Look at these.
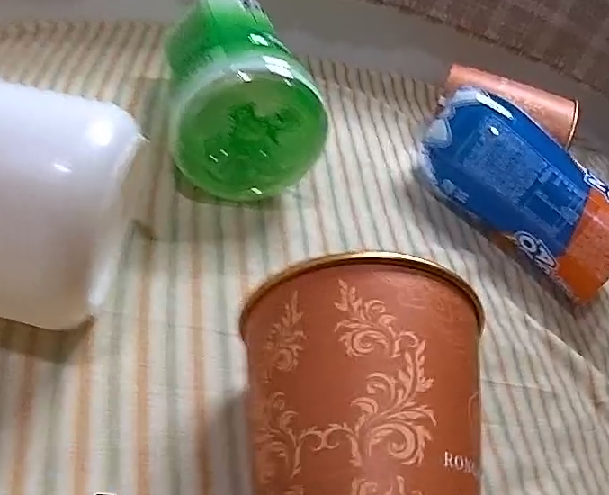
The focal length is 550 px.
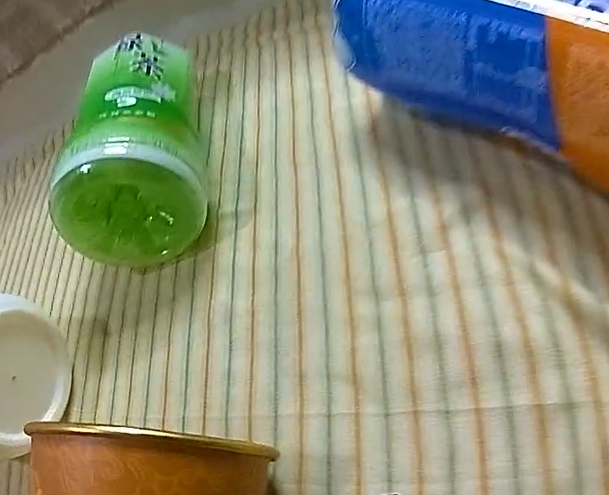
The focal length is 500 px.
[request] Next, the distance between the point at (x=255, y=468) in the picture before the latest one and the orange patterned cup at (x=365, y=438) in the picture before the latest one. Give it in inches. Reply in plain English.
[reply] 1.2 in
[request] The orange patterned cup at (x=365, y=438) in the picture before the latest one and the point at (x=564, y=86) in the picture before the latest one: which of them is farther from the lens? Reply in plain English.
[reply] The point at (x=564, y=86) in the picture before the latest one is farther.
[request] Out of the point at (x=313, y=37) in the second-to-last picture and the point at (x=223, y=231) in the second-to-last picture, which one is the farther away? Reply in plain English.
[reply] The point at (x=313, y=37) in the second-to-last picture is the more distant one.
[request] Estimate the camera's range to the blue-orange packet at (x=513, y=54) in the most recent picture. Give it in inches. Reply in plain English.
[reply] Looks like 5.1 in.
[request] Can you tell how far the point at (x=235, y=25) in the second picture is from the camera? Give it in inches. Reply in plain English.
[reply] Its depth is about 11.9 in.
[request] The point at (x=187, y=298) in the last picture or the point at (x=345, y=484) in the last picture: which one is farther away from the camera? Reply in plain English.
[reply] It would be the point at (x=187, y=298) in the last picture.
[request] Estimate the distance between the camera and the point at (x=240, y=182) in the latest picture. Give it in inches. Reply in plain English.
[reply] I'd say 8.7 in.
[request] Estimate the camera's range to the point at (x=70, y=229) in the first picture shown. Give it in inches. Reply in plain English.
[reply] Somewhere near 5.1 in.
